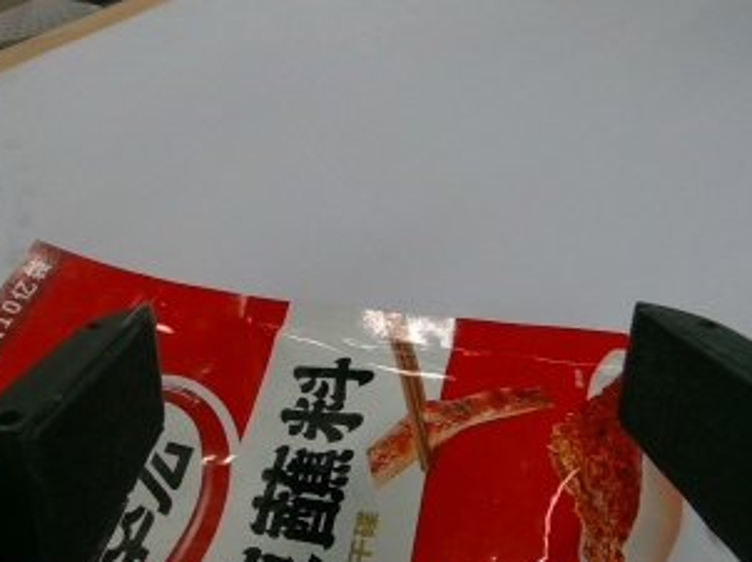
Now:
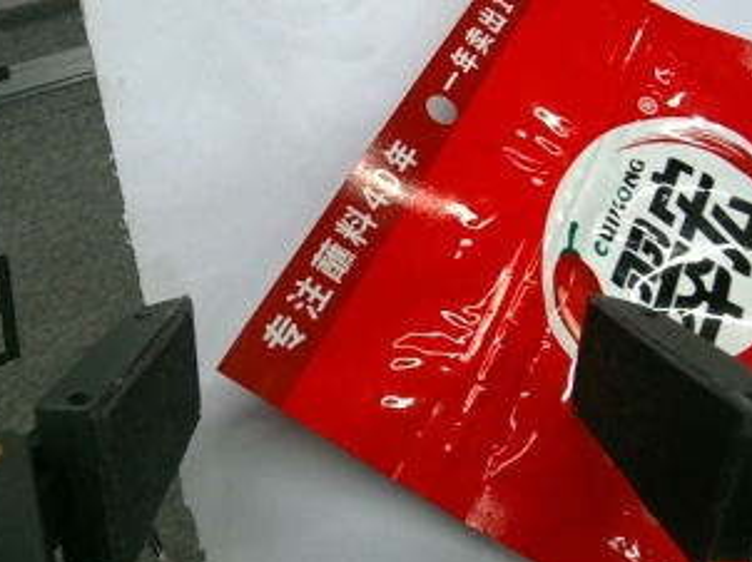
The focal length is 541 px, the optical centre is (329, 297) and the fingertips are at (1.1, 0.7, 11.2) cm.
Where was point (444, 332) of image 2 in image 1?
out of view
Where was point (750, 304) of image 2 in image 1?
[157, 543]
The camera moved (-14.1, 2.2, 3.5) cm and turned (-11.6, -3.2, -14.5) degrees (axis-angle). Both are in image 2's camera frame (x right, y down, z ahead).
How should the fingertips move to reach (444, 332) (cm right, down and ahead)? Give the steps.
Match in image 1: out of view, so can't triangulate
Estimated depth ≈ 11.3 cm
Right of the camera = (x − centre x) × depth ÷ focal length = (444 − 329) × 11.3 ÷ 541 = 2.4 cm
Down from the camera = (y − centre y) × depth ÷ focal length = (332 − 297) × 11.3 ÷ 541 = 0.7 cm
Offset = (right, down, depth) − fingertips = (2.4, 0.7, 11.3) − (1.1, 0.7, 11.2) = (1.3, 0.0, 0.1) cm
Is that point where the fingertips would close? yes
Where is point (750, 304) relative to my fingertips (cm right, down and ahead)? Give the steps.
Match in image 1: (157, 543)
Lens distortion: small
Corrected for the turn = (157, 543) rotated by (11.6, 3.2, 14.5) degrees = (160, 376)
Disparity in x = 160 − 750 = -590 px
Pixels from centre = 160 − 329 = -169 px
Depth = (focal length × move right − pixels from centre × move ahead) ÷ disparity = (541 × (-14.1) − (-169) × 3.5) ÷ (-590) = (-7628.1 − (-591.5)) ÷ (-590) = -7036.6 ÷ (-590) = 11.9 cm
Right of the camera = (x − centre x) × depth ÷ focal length = (750 − 329) × 11.9 ÷ 541 = 9.3 cm
Down from the camera = (y − centre y) × depth ÷ focal length = (304 − 297) × 11.9 ÷ 541 = 0.2 cm
Offset = (right, down, depth) − fingertips = (9.3, 0.2, 11.9) − (1.1, 0.7, 11.2) = (8.2, -0.5, 0.7) cm
Is that point where the fingertips would close? no
